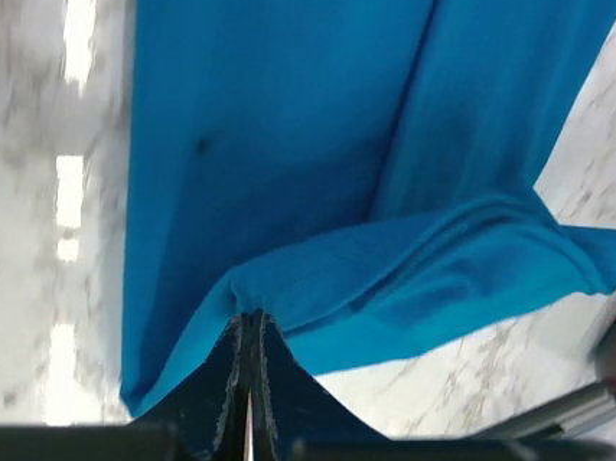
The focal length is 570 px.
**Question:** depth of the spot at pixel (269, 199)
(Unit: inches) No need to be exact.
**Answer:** 8 inches

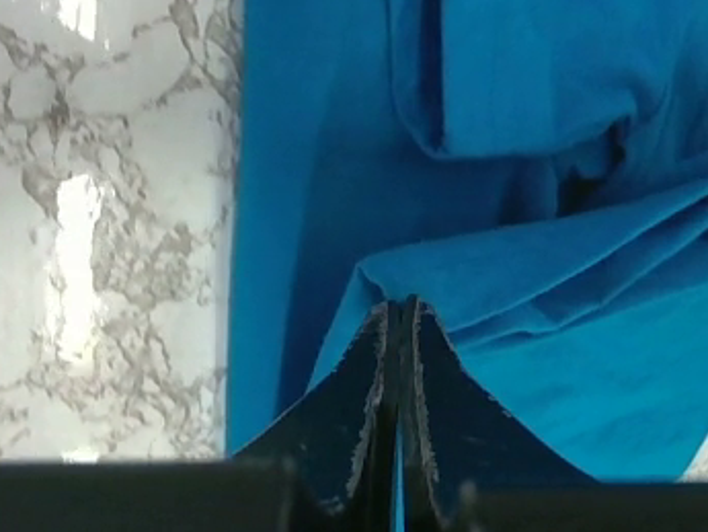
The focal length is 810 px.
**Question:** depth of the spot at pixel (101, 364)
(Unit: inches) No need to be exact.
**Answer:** 7 inches

